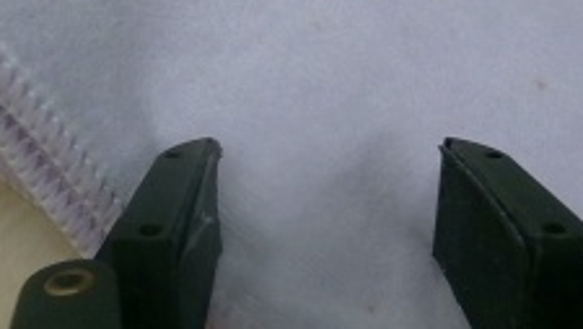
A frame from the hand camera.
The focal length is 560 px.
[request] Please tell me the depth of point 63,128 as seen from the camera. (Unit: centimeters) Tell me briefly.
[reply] Point 63,128 has a depth from the camera of 8.9 centimeters.
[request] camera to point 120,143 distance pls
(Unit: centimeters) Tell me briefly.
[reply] The distance between the lens and point 120,143 is 9.4 centimeters.
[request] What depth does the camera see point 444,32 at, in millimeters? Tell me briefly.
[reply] Looking through the camera, point 444,32 is about 148 millimeters away.
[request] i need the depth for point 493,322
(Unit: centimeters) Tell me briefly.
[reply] The z-distance from the camera to point 493,322 is 8.0 centimeters.
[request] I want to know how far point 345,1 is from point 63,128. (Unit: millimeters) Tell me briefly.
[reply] Between point 345,1 and point 63,128, the distance is 77 millimeters.
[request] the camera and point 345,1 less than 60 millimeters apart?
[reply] Nope.
